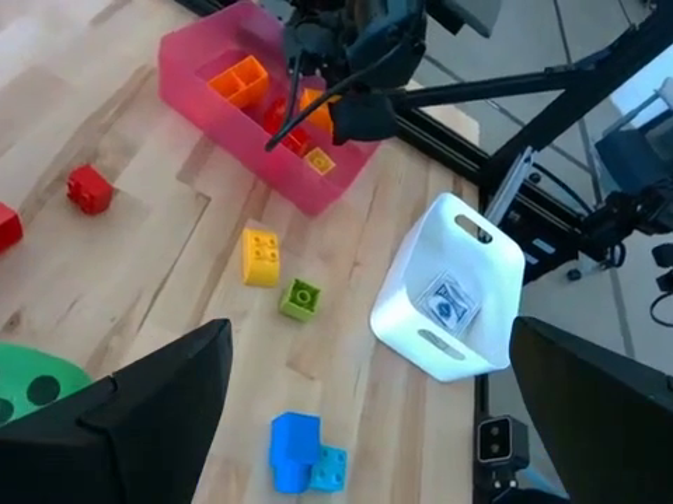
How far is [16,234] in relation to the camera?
1.182 feet

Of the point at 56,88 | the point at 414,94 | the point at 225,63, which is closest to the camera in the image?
the point at 56,88

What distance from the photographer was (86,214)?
0.409 m

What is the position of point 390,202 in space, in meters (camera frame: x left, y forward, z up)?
(-0.074, 0.626, 0.068)

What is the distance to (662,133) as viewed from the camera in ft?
7.706

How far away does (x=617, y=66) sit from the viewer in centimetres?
56.6

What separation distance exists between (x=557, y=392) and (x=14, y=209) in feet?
1.430

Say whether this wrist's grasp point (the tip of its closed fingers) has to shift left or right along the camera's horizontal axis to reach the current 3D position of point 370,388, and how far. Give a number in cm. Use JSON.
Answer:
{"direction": "right", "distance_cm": 2.5}

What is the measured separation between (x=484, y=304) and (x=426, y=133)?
12.53 inches

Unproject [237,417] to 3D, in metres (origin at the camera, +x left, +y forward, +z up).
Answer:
(0.084, 0.384, -0.142)

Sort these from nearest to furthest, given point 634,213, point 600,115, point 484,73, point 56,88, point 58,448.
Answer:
1. point 58,448
2. point 56,88
3. point 634,213
4. point 484,73
5. point 600,115

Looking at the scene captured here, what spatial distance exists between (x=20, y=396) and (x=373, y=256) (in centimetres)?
38.5

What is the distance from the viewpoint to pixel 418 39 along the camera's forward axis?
381mm

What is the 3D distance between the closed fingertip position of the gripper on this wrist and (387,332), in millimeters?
379

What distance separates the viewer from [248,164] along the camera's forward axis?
524mm

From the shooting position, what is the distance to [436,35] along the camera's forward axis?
2958 mm

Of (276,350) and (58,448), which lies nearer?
(58,448)

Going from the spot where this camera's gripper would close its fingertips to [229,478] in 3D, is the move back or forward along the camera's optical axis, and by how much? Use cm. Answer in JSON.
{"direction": "forward", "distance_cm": 24.8}

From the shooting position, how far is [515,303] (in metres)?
0.520

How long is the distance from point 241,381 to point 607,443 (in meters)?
0.361

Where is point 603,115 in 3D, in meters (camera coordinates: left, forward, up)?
(-2.067, 3.500, 1.057)

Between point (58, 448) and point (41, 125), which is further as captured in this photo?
point (41, 125)

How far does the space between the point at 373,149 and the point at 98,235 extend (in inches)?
13.18

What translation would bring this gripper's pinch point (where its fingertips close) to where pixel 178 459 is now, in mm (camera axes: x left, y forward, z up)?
(37, -32, -16)

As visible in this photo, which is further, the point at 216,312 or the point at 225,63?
the point at 225,63

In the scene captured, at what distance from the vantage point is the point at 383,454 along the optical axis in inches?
16.97

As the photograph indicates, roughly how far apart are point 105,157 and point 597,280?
8.763 feet
